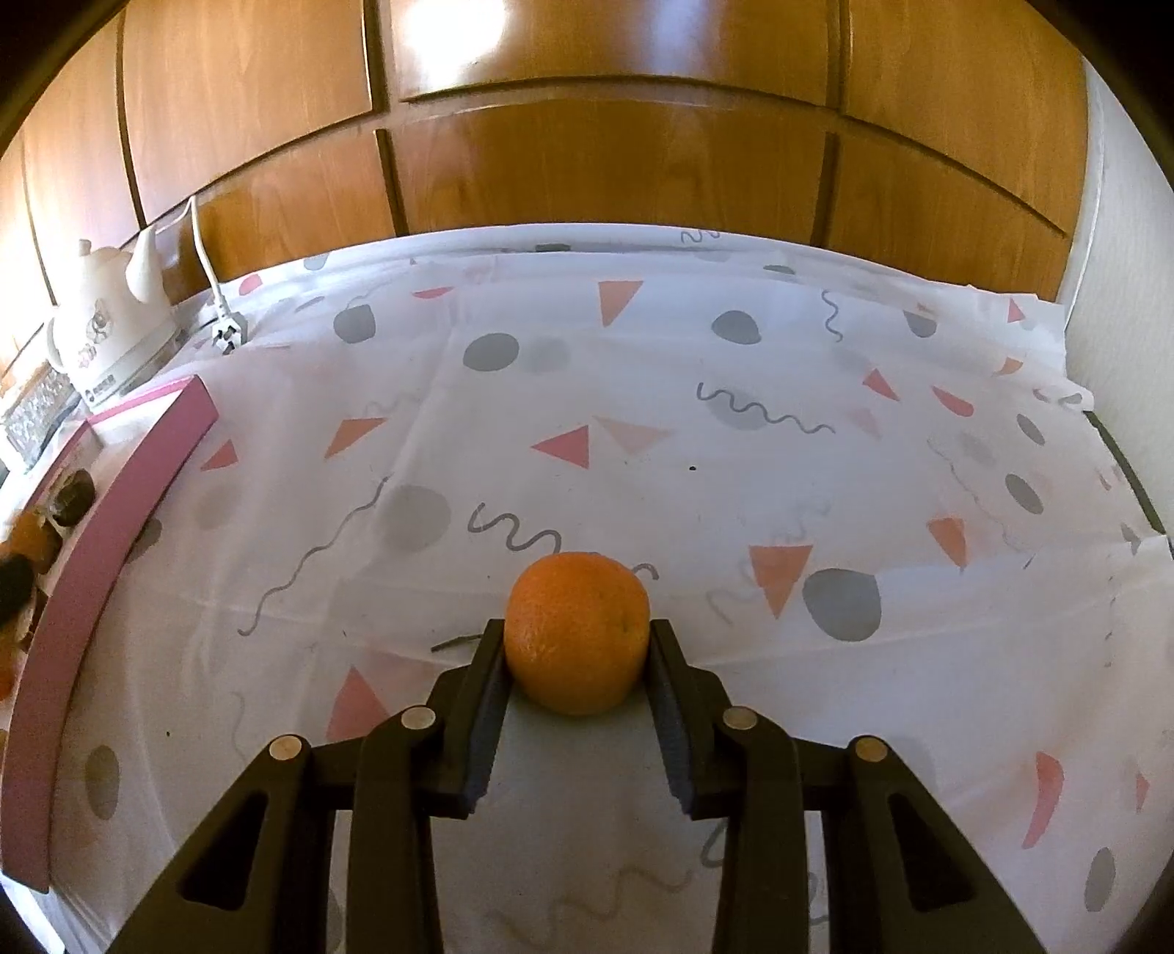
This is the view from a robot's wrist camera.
<question>camera to the patterned tablecloth located at (660, 411) distance pls
(in millimetres)</question>
<answer>approximately 193 mm</answer>
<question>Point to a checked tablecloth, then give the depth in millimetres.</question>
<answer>This photo doesn't show any checked tablecloth.</answer>
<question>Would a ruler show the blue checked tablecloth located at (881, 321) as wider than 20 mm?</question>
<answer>I don't see the blue checked tablecloth anywhere in the frame.</answer>
